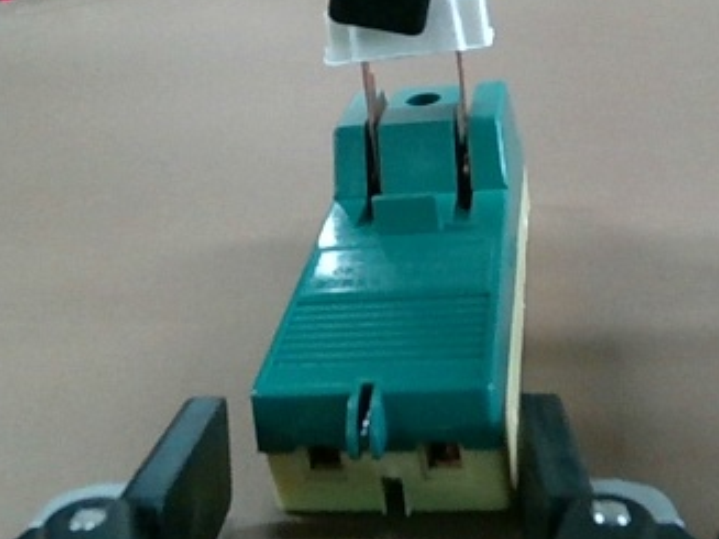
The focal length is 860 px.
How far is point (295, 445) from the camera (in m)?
0.15
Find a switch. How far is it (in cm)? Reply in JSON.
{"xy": [405, 324], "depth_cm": 15.9}
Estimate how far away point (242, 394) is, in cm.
19.3
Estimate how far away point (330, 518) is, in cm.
15.6
